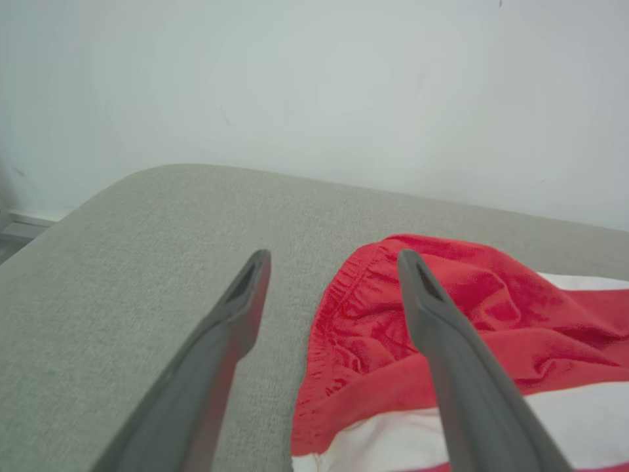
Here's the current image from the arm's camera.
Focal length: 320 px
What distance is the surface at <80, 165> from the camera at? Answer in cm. Roughly 62.0 centimeters.
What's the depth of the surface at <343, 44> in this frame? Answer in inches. That's 18.0 inches.
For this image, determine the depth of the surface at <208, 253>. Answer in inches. Its depth is about 10.6 inches.
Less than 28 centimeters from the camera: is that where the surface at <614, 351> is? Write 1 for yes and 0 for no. 1
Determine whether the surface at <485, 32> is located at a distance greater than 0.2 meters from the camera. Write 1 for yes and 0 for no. 1
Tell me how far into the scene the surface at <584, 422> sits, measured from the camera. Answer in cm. 13.5 centimeters from the camera.
